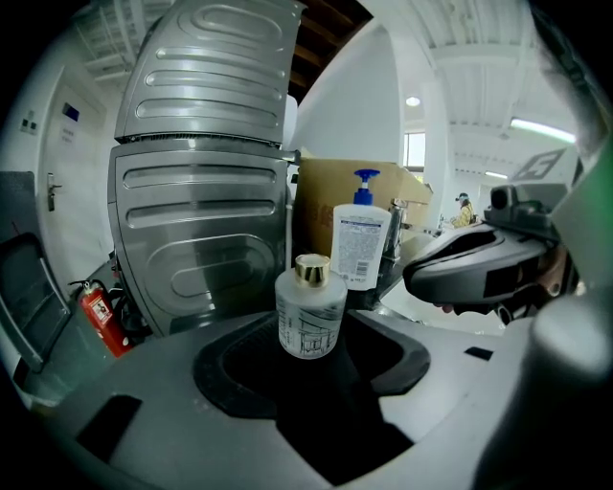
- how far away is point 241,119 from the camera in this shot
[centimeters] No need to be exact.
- Approximately 29 cm.
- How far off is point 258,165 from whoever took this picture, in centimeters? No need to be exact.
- Approximately 37 cm.
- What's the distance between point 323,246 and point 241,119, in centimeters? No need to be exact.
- Approximately 54 cm.
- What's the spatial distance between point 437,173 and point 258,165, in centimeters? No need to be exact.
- Approximately 173 cm.
